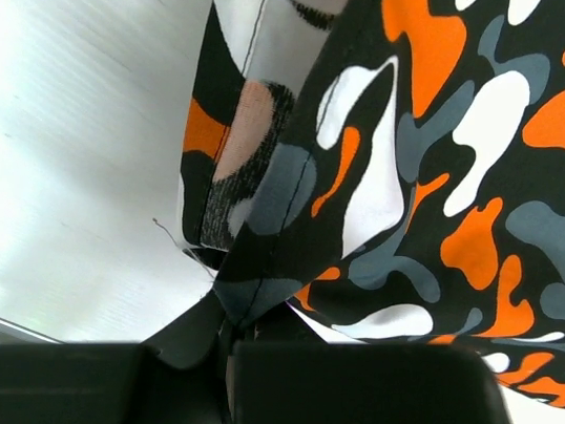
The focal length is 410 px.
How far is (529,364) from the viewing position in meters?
0.255

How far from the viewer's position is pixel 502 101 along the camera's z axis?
6.56 inches

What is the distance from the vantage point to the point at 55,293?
0.218 meters

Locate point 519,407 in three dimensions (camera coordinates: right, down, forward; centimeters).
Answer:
(17.8, 14.7, 31.2)

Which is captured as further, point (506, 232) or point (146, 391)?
point (506, 232)

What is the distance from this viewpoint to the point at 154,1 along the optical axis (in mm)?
139

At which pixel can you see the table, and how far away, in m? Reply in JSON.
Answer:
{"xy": [43, 131], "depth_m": 0.163}

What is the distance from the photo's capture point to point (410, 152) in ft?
0.555

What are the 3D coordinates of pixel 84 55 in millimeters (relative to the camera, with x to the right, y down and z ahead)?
(-71, -57, 148)

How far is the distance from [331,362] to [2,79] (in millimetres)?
171

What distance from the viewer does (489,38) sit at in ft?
0.494

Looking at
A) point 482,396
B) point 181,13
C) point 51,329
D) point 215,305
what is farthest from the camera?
point 51,329

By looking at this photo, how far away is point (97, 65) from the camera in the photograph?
150mm

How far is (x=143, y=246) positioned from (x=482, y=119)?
160 mm

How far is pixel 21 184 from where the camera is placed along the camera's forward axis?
0.176 meters

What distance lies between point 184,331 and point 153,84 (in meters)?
0.105

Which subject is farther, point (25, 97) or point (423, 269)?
point (423, 269)

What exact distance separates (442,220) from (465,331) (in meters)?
0.070
